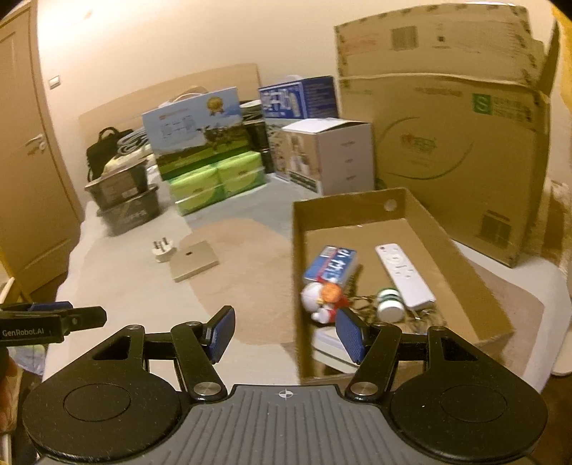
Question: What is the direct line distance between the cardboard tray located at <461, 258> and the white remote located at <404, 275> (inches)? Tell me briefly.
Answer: 3.2 in

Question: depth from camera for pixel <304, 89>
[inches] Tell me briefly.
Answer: 19.3 in or so.

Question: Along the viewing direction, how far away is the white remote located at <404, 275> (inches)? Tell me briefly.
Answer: About 12.9 in from the camera.

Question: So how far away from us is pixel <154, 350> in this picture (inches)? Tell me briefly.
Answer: The camera is 3.2 in from pixel <154, 350>.

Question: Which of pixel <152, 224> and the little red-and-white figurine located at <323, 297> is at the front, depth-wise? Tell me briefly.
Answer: The little red-and-white figurine located at <323, 297> sits closer.

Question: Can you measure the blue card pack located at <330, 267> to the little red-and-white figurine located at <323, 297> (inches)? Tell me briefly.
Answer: It comes to 3.2 in.

